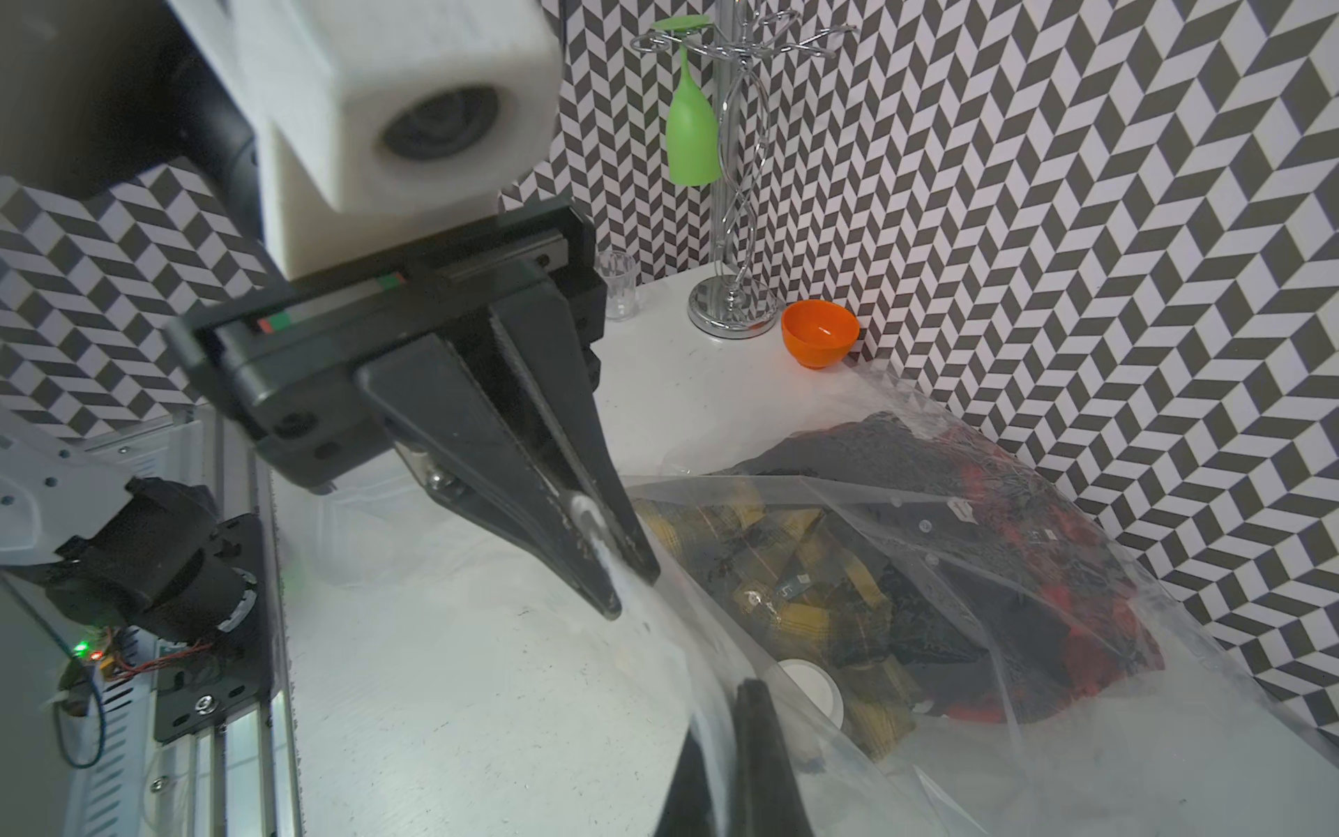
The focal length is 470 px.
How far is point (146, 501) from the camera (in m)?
0.344
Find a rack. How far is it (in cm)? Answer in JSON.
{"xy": [731, 315], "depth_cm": 72.6}
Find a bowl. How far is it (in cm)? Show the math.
Position in the image: (819, 337)
Edge pixels: (820, 300), (820, 369)
Size in the image = 369 - 300 = 69 px
Real size ≈ 10.0 cm
Depth = focal length · real size / size in the image = 470 · 10.0 / 69 = 68.1 cm
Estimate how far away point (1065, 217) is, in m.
0.410
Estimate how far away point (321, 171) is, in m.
0.069
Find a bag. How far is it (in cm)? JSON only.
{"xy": [1195, 710], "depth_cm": 41.8}
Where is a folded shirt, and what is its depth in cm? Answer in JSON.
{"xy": [1051, 521], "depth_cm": 49.3}
